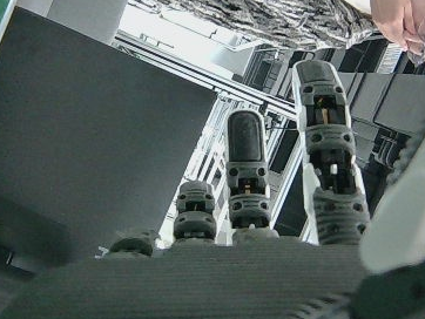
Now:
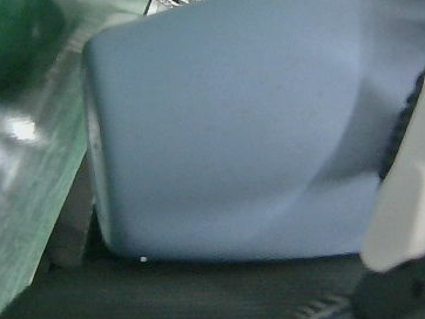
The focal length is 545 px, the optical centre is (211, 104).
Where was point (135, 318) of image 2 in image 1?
on the gripper
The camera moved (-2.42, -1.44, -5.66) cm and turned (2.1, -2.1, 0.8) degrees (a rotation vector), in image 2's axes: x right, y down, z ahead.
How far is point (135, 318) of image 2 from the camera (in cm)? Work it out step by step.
Same point in image 1: it moves with the camera, so can't triangulate
Depth by eye ≈ 10.2 cm
